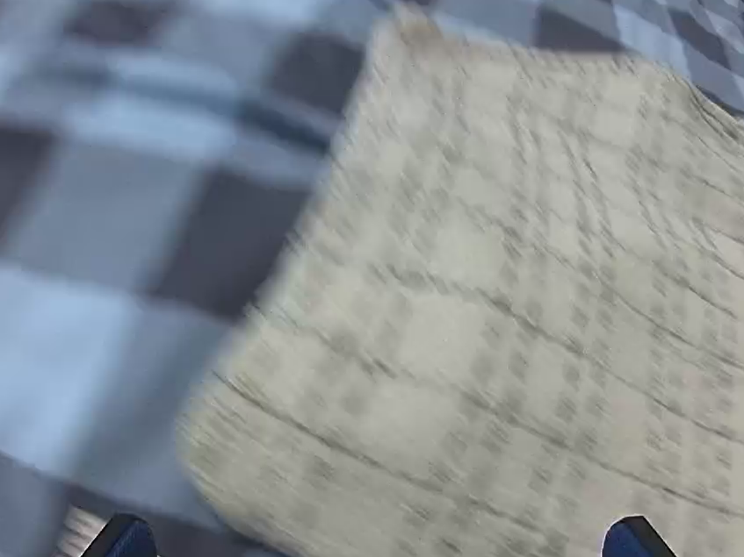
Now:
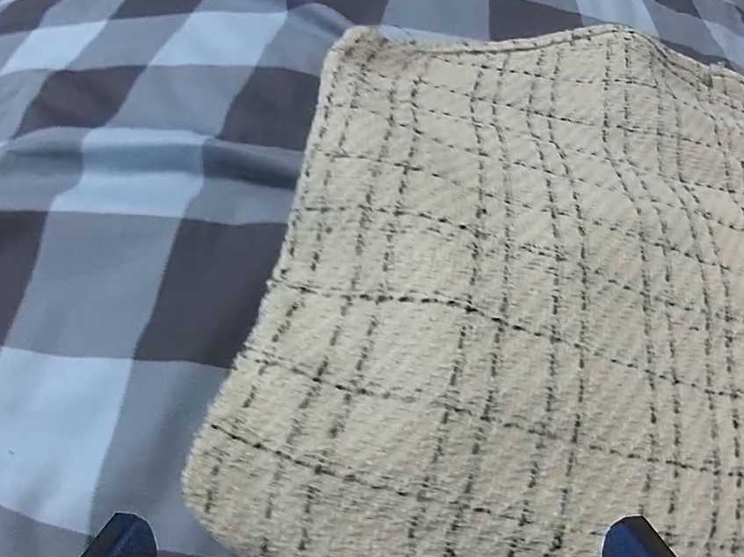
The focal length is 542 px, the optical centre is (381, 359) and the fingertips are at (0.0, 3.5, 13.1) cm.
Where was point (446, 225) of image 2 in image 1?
[483, 220]
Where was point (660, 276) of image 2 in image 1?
[672, 310]
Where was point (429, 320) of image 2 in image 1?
[459, 309]
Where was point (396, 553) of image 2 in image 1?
[396, 541]
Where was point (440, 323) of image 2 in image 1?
[470, 314]
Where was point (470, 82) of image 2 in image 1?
[513, 86]
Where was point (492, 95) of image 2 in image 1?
[533, 103]
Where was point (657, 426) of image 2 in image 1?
[655, 451]
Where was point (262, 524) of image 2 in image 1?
[261, 493]
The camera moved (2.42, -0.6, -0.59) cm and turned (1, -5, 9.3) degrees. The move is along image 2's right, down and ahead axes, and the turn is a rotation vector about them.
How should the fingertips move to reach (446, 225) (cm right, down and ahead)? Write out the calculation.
Same point in image 1: (483, 220)
Lens distortion: small
Corrected for the turn = (483, 220) rotated by (-1, 5, -9.3) degrees = (508, 209)
Shift in x = 508 - 446 = 62 px
Pixels from centre = 508 - 381 = 127 px
Depth = (focal length * move right - pixels from centre * move ahead) / shift = (542 * 2.42 - 127 * (-0.59)) / 62 = (1311.64 - (-74.93)) / 62 = 1386.57 / 62 = 22.4 cm
Right of the camera = (x - centre x) * depth / focal length = (446 - 381) * 22.4 / 542 = 2.7 cm
Down from the camera = (y - centre y) * depth / focal length = (225 - 359) * 22.4 / 542 = -5.5 cm
From the fingertips = (right, down, depth) - fingertips = (2.7, -5.5, 22.4) - (0.0, 3.5, 13.1) = (2.7, -9.0, 9.3) cm
Between the fingers? no
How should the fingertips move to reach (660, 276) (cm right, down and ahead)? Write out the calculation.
Same point in image 1: (672, 310)
Lens distortion: large, but it has little effect on this depth
Corrected for the turn = (672, 310) rotated by (-1, 5, -9.3) degrees = (723, 265)
Shift in x = 723 - 660 = 63 px
Pixels from centre = 723 - 381 = 342 px
Depth = (focal length * move right - pixels from centre * move ahead) / shift = (542 * 2.42 - 342 * (-0.59)) / 63 = (1311.64 - (-201.78)) / 63 = 1513.42 / 63 = 24.0 cm
Right of the camera ~ 13.8 cm
Down from the camera ~ -4.1 cm
From the fingertips = (right, down, depth) - fingertips = (13.8, -4.1, 24.0) - (0.0, 3.5, 13.1) = (13.8, -7.6, 10.9) cm
Between the fingers? no
